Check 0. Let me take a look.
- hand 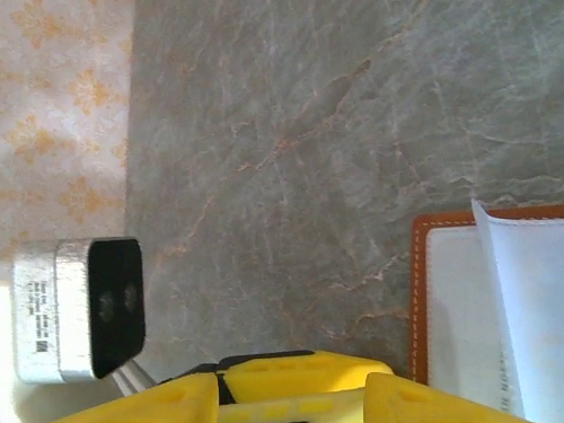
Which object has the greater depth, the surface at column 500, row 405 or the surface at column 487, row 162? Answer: The surface at column 487, row 162.
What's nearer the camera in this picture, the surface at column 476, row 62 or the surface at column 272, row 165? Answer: The surface at column 476, row 62.
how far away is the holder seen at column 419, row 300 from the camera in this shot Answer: 14.5 cm.
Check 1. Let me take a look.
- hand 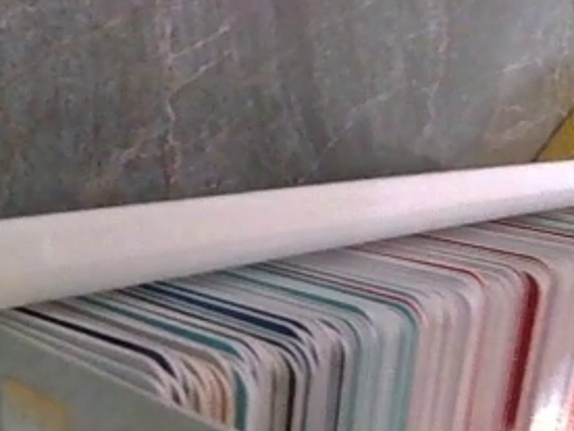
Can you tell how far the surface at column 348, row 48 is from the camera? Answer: 15.6 cm.
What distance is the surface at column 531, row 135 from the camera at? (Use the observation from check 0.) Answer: 12.4 cm.
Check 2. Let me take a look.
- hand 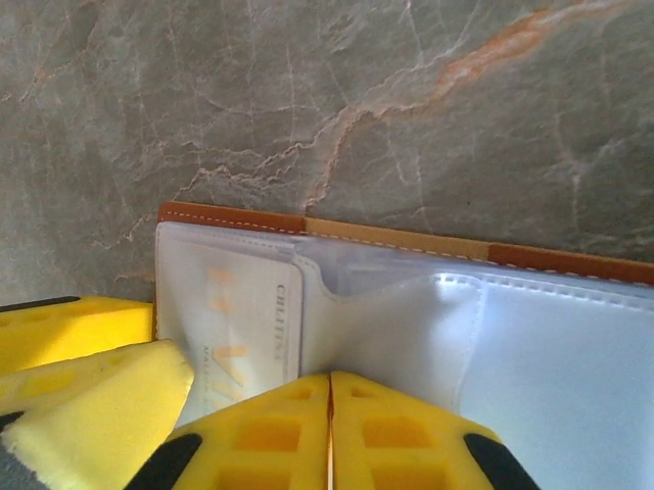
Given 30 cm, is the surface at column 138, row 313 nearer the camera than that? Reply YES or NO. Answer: YES.
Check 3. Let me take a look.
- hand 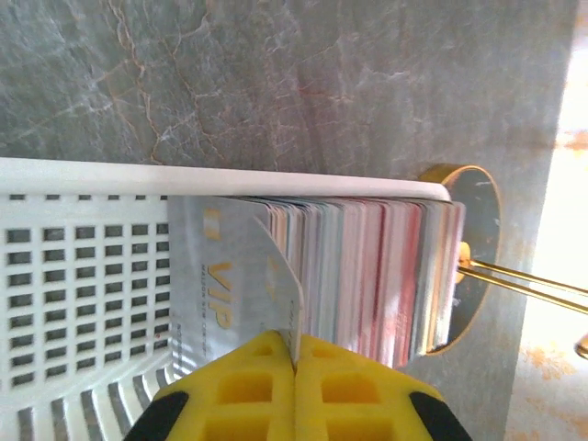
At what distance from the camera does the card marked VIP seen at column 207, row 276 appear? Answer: 13.2 cm.
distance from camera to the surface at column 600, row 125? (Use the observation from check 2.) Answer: 6.4 cm.
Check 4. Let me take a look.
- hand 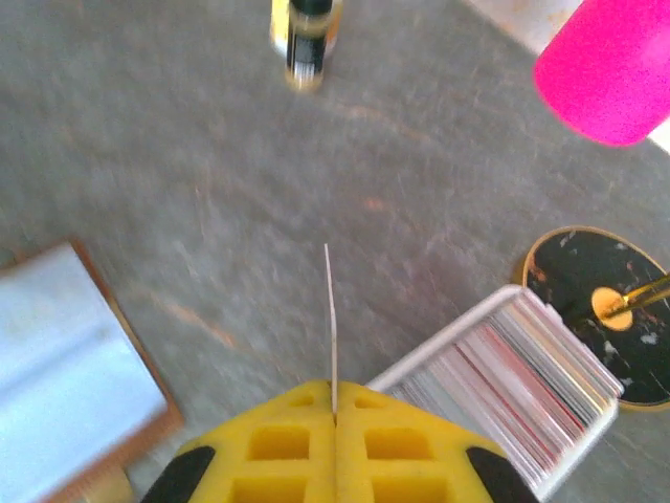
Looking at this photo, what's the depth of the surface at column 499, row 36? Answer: 52.6 cm.
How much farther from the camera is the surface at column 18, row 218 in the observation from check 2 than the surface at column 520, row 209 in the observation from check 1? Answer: 8.1 cm.
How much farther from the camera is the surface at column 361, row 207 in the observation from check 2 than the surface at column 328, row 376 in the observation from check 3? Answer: 2.0 cm.
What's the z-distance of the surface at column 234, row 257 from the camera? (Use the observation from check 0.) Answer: 27.6 cm.
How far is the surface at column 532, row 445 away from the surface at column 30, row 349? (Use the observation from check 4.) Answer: 30.7 cm.
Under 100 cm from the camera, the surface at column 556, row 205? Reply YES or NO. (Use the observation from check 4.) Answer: YES.
